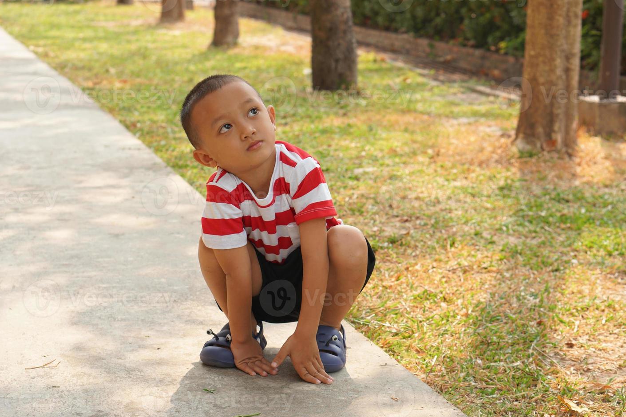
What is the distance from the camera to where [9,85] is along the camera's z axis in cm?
750

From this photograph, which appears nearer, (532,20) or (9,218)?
(9,218)

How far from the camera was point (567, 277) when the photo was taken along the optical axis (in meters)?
3.31

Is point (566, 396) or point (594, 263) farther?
point (594, 263)

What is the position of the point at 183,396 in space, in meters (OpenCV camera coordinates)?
(-0.38, 0.55, 2.14)

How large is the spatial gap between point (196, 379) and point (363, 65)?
8126 millimetres

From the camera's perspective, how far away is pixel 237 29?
453 inches

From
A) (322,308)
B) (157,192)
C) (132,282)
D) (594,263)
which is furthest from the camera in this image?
(157,192)

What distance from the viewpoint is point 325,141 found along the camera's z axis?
225 inches

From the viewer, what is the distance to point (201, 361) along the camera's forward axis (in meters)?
2.36

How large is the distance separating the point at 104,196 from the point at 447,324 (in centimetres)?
216

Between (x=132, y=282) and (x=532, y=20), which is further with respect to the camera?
(x=532, y=20)

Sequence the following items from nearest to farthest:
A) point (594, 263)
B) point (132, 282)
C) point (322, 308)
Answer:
point (322, 308)
point (132, 282)
point (594, 263)

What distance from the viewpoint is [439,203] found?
14.2ft

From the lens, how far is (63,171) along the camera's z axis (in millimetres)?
4554

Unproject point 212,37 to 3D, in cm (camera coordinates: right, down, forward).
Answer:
(-175, -299, 1276)

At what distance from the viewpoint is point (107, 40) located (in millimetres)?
12043

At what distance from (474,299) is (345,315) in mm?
728

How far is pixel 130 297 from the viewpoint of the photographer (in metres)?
2.80

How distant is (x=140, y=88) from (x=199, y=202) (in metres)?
4.22

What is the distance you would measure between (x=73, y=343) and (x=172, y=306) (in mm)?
413

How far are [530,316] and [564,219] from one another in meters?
1.30

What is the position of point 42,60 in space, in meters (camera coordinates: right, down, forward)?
(-3.47, -1.90, 9.37)
